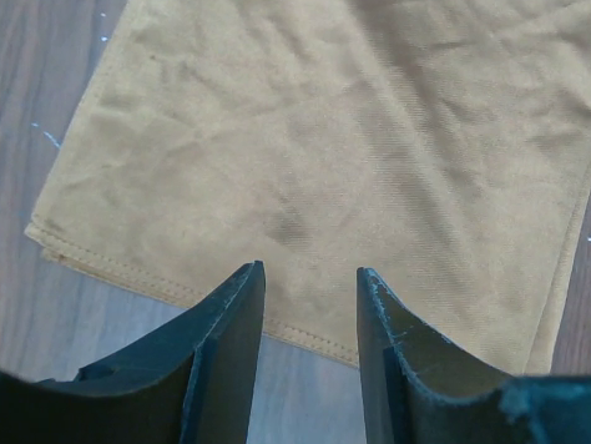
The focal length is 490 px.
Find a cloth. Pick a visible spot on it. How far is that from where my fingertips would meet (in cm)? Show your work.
Where the fingertips would meet: at (309, 277), depth ~ 14.8 cm
Cloth: at (343, 81), depth ~ 24.6 cm
Forward = object depth - fingertip depth = 24.6 - 14.8 = 9.8 cm
Right of the fingertips ~ 1.2 cm
Down from the fingertips ~ -8.3 cm
Distance = sqrt(forward**2 + right**2 + down**2) = sqrt(9.8**2 + 1.2**2 + (-8.3)**2) = 12.9 cm
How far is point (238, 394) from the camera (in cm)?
10.7
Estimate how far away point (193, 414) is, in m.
0.071
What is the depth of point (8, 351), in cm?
22.1
